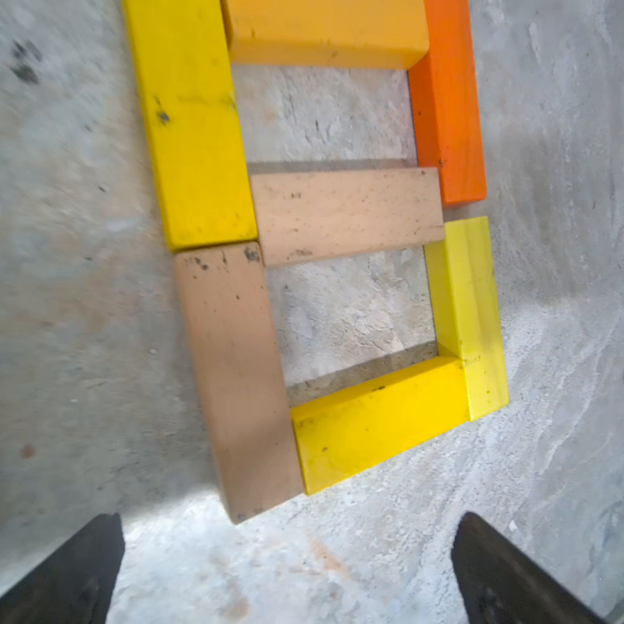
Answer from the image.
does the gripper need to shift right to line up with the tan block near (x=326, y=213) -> Yep.
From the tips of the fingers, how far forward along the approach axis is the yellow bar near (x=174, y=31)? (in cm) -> That'd be 7.6cm.
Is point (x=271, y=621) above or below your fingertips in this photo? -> Point (x=271, y=621) appears below the fingertips in the photo.
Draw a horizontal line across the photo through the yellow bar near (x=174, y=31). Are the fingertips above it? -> Nope.
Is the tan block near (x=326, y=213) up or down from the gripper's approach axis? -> Shift up.
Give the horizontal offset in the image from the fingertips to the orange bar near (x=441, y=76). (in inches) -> My estimate is 2.7in right.
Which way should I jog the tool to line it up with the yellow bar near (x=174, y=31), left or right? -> The answer is left.
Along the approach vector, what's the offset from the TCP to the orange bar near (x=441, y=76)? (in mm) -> That'd be 122mm.
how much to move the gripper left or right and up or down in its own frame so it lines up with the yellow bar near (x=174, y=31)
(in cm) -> Move 3.5cm left and 11.6cm up.
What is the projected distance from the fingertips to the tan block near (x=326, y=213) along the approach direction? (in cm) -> The tan block near (x=326, y=213): 7.2cm.
